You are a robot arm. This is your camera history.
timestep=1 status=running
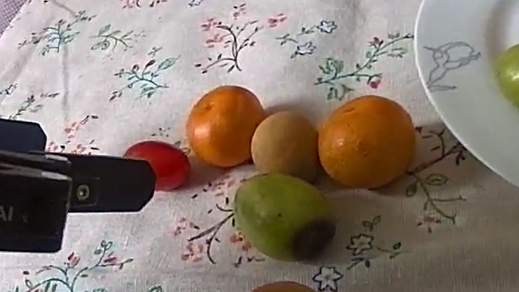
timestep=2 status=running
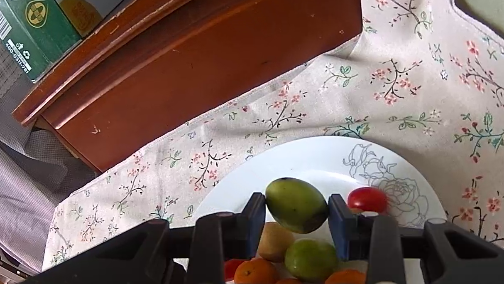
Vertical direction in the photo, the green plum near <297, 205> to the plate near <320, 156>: up.
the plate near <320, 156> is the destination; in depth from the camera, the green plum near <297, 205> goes farther
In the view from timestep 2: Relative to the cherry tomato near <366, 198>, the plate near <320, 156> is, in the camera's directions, 3cm left, 2cm up and 5cm forward.
